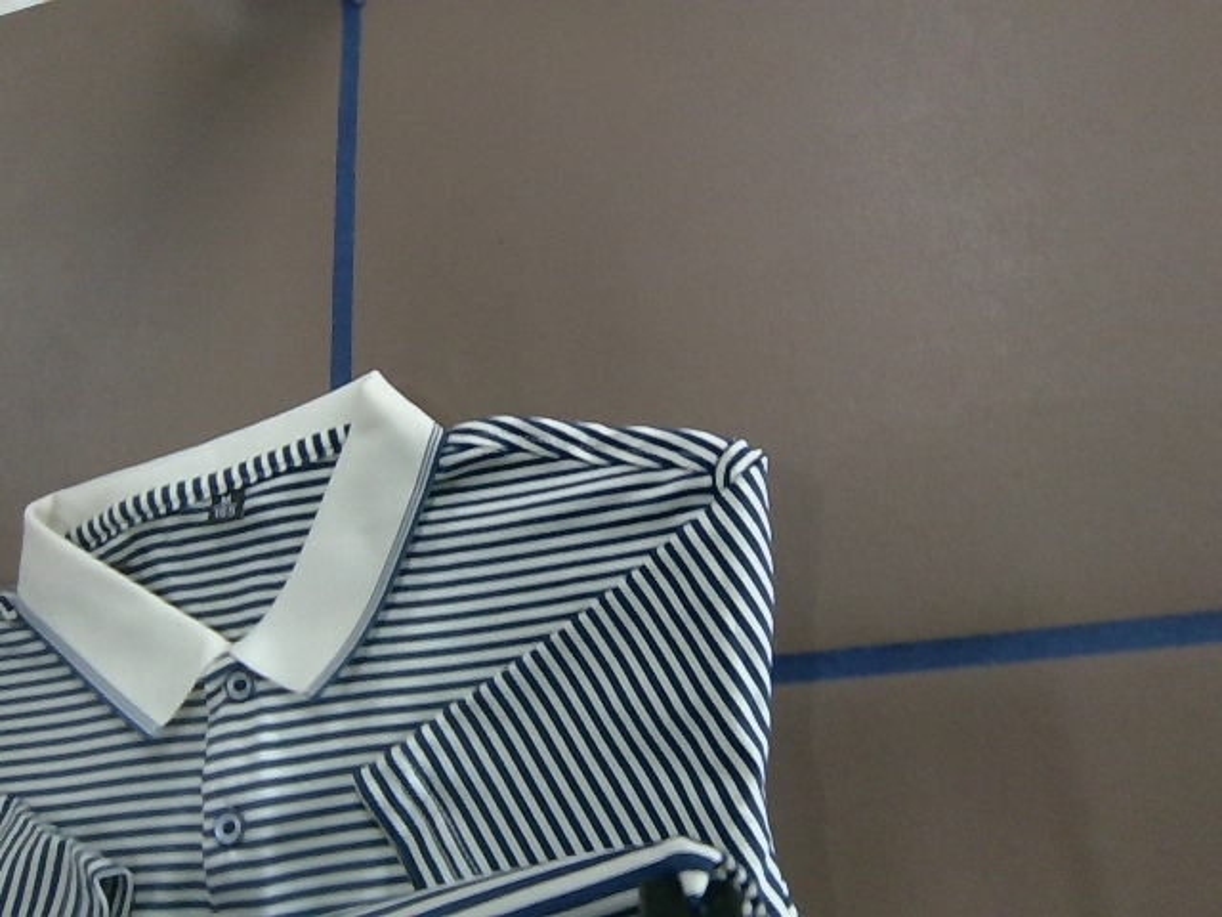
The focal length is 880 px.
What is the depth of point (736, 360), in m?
0.333
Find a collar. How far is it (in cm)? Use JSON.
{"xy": [142, 650], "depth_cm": 34.5}
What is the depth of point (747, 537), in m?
0.296
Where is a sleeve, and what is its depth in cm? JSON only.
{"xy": [52, 877], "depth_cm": 32.1}
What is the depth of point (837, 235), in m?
0.340
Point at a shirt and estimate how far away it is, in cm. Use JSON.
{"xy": [346, 658], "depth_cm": 32.8}
